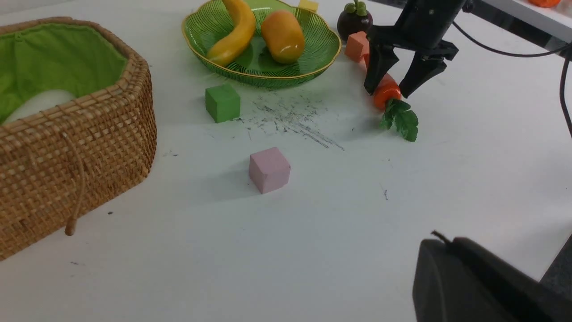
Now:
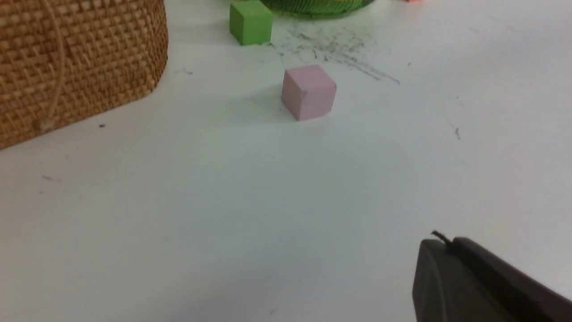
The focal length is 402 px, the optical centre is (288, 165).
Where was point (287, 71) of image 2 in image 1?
[251, 155]
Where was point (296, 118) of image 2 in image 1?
[261, 192]
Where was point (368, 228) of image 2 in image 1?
[312, 285]
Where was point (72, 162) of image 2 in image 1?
[91, 248]
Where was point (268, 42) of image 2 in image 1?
[237, 117]
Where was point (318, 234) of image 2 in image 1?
[276, 293]
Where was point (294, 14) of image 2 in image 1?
[259, 86]
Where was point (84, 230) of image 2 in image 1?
[107, 305]
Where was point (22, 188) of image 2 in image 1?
[58, 273]
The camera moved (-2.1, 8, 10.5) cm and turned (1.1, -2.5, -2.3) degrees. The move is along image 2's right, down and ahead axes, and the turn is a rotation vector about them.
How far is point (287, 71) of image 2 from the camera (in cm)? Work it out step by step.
Match in image 1: (251, 155)
Lens distortion: small
Without the rotation = (251, 155) rotated by (-1.1, 2.5, 2.3) degrees = (269, 162)
Parallax in y = 162 - 71 = 91 px
Pixels from centre = 162 - 165 = -3 px
Depth = (focal length * move down - pixels from centre * move ahead) / parallax = (402 * 8 - (-3) * 10.5) / 91 = (3216 - (-31.5)) / 91 = 3247.5 / 91 = 35.7 cm
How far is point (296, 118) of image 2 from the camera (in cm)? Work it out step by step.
Match in image 1: (261, 192)
Lens distortion: small
Without the rotation = (261, 192) rotated by (-1.1, 2.5, 2.3) degrees = (277, 199)
Parallax in y = 199 - 118 = 81 px
Pixels from centre = 199 - 165 = 34 px
Depth = (focal length * move down - pixels from centre * move ahead) / parallax = (402 * 8 - 34 * 10.5) / 81 = (3216 - 357) / 81 = 2859 / 81 = 35.3 cm
